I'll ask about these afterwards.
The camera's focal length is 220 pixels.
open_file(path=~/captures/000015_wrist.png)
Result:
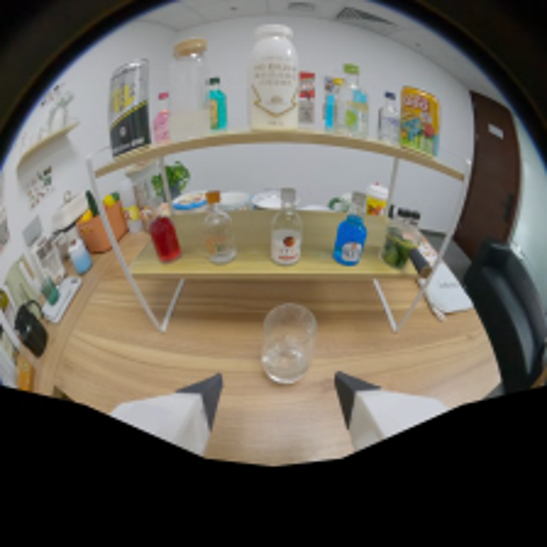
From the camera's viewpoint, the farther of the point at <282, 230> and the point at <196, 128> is the point at <282, 230>.
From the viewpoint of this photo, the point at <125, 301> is forty-four centimetres away.
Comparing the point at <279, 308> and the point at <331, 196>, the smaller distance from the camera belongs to the point at <279, 308>.
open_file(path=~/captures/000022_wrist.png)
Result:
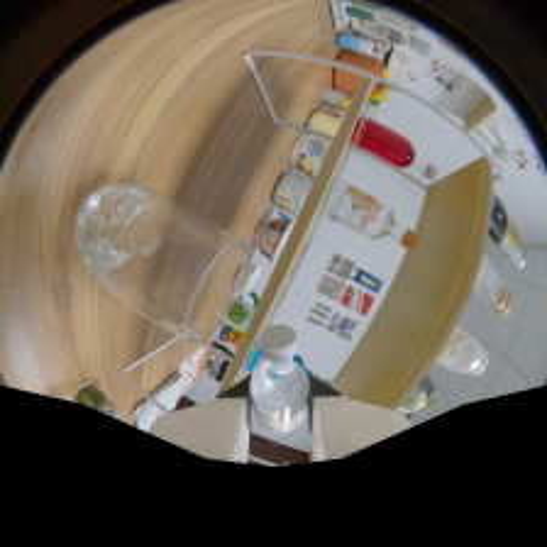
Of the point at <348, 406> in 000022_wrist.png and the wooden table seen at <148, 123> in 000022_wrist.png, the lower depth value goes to the point at <348, 406> in 000022_wrist.png.
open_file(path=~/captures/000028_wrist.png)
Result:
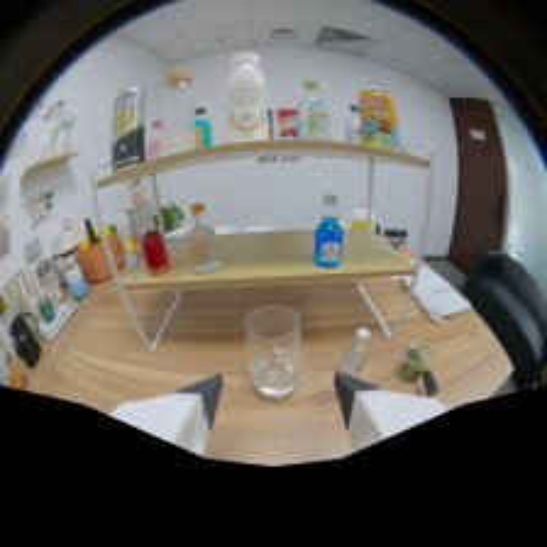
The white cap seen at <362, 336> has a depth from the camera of twenty-six centimetres.
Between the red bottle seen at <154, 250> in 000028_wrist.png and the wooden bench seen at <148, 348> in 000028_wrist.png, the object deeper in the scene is the wooden bench.
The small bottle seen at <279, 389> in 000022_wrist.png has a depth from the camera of ten centimetres.
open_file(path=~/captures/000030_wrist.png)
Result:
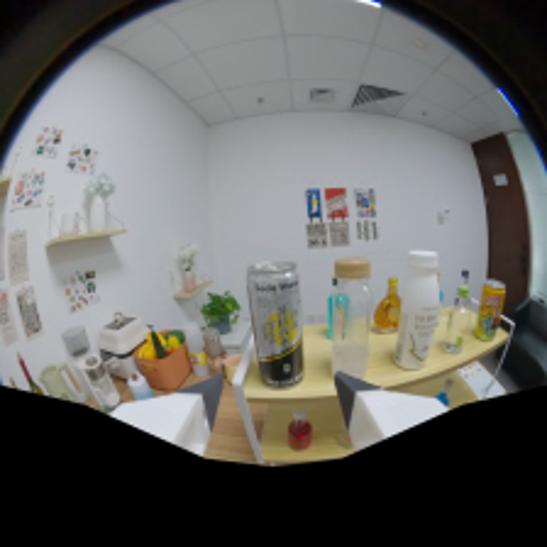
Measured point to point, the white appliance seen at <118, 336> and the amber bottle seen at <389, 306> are eighty-two centimetres apart.
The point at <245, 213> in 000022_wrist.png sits forty-five centimetres from the camera.
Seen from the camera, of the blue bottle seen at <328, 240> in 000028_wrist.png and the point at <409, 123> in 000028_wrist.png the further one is the point at <409, 123> in 000028_wrist.png.
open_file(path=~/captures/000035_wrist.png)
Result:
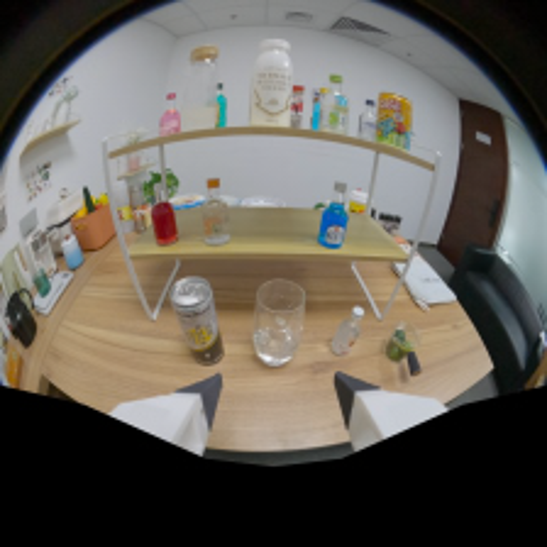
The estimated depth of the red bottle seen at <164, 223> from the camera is twenty-eight centimetres.
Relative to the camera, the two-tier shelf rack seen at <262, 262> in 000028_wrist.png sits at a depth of thirty-two centimetres.
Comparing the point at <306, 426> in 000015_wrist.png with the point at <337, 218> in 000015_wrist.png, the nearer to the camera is the point at <306, 426> in 000015_wrist.png.
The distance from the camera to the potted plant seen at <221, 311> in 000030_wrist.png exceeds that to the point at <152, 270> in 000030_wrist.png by twenty-nine centimetres.
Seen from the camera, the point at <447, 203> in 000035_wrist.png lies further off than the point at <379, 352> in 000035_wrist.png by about one hundred seventy centimetres.
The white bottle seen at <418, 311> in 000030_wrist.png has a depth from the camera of twenty centimetres.
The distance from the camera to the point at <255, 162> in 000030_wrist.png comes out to one hundred eighty-eight centimetres.
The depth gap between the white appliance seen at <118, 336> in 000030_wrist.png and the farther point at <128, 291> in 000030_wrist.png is thirty-one centimetres.
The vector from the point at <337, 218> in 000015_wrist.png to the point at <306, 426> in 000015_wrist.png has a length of thirty-seven centimetres.
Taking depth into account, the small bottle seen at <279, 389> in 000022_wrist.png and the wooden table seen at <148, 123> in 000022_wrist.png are twenty-two centimetres apart.
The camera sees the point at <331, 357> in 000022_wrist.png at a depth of two hundred five centimetres.
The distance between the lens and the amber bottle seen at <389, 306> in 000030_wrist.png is thirty-one centimetres.
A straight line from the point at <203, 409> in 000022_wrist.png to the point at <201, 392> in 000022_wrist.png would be two hundred ninety-eight centimetres long.
